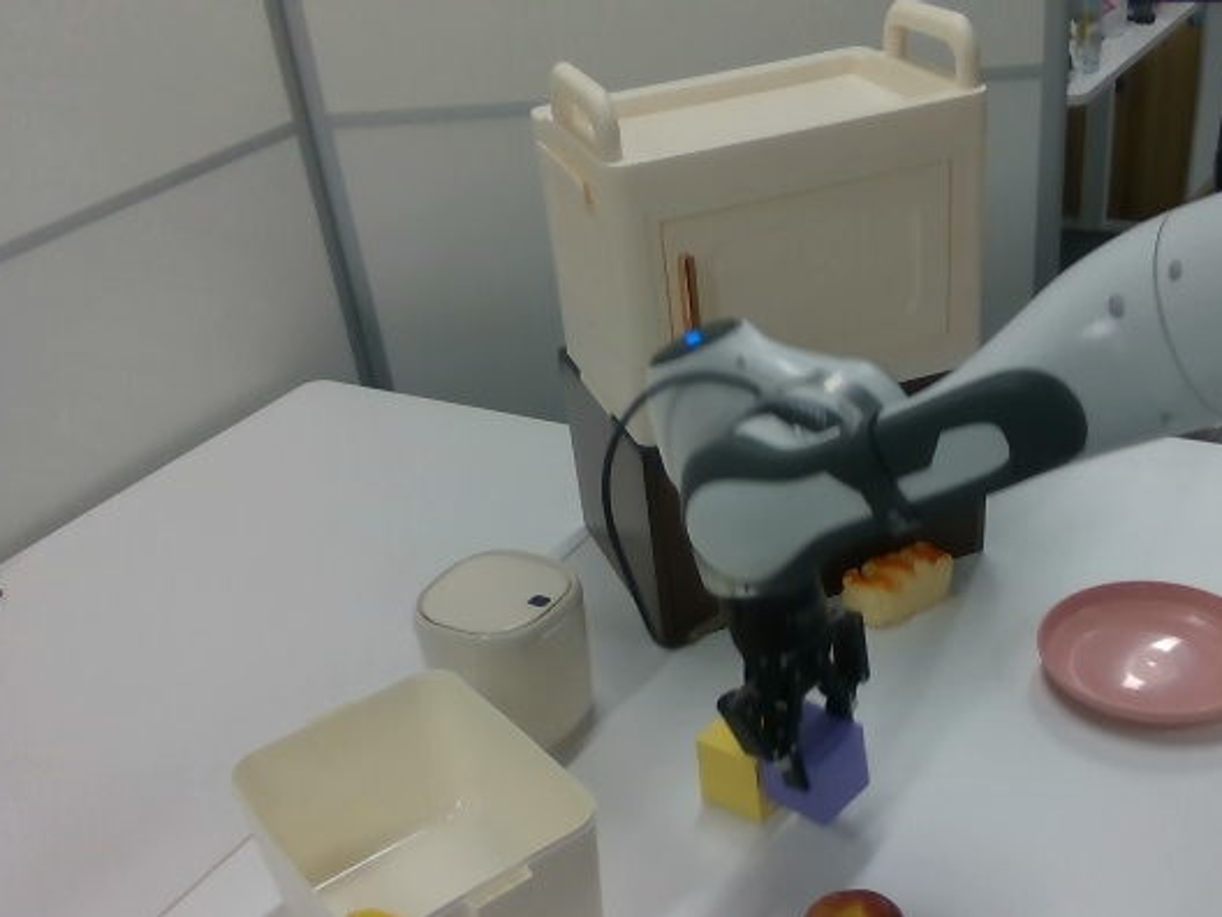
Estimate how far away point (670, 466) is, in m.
0.932
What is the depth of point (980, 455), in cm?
72.0
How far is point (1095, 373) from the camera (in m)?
0.694
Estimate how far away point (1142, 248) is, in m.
0.688
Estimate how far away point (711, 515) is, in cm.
80.6
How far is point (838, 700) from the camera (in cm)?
106.6
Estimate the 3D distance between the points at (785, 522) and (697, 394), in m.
0.142
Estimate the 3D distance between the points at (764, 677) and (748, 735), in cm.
4.2
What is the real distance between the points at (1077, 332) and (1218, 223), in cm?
8.1
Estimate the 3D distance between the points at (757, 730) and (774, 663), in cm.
4.9
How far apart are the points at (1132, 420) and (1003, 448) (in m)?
0.065
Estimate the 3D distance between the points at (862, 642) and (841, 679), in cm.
3.6
